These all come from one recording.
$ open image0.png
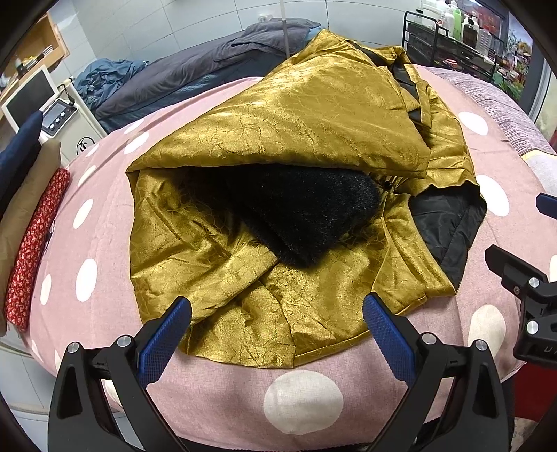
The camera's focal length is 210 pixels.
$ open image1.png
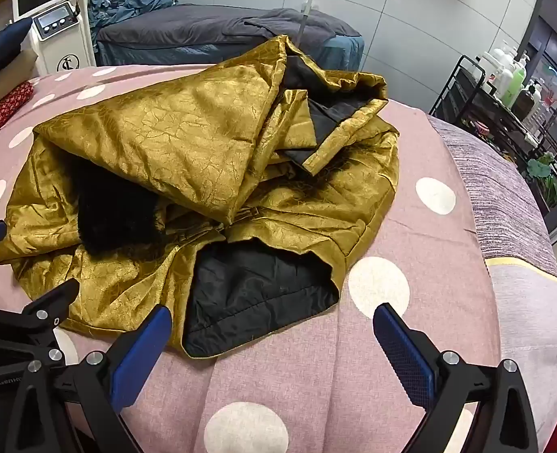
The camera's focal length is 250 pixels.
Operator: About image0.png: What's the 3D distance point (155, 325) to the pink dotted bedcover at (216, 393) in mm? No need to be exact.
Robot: 131 millimetres
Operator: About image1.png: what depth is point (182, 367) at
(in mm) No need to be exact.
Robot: 157 millimetres
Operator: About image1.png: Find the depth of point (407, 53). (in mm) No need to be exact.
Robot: 955 millimetres
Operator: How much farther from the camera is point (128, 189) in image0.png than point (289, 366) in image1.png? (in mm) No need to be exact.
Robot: 145 millimetres
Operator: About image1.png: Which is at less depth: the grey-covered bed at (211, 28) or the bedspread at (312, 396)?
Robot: The bedspread
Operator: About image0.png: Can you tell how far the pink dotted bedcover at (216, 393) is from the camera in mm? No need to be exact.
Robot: 152 millimetres
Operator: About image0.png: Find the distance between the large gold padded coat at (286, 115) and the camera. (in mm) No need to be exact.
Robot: 155 millimetres
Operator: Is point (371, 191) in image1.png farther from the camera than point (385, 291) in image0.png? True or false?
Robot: True
